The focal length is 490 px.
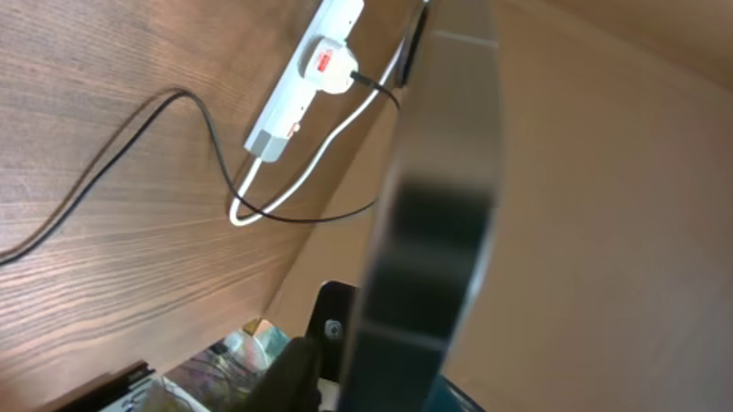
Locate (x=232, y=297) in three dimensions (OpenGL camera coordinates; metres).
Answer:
(-0.214, -0.146, -0.771)

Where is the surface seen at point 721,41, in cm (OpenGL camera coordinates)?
(48.0, 22.3, -65.1)

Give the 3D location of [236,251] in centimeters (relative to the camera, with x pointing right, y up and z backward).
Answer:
(-18.2, -6.3, -67.5)

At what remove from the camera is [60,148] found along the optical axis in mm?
307

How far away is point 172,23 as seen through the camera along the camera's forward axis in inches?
13.00

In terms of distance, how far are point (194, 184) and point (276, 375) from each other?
1.421 feet

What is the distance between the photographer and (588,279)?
0.836m

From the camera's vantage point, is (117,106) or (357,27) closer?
(117,106)

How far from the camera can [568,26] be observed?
0.812m

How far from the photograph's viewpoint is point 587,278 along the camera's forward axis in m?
0.836

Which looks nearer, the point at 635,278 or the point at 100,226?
the point at 100,226

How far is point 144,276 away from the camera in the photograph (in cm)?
49.2

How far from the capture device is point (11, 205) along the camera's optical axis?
299 mm

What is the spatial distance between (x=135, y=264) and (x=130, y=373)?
20.9 centimetres

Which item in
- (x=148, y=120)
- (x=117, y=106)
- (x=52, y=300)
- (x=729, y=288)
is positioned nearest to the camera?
(x=117, y=106)

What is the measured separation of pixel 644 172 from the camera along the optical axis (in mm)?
804

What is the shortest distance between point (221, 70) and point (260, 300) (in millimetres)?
594

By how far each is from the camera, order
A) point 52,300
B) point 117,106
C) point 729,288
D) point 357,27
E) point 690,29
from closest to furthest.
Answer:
1. point 117,106
2. point 52,300
3. point 357,27
4. point 690,29
5. point 729,288

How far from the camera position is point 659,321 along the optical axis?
81.6 centimetres

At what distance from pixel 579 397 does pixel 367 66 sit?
0.668 metres

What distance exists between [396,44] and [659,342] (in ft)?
2.156

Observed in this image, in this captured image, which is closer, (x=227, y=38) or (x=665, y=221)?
(x=227, y=38)

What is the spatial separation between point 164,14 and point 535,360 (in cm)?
80.6
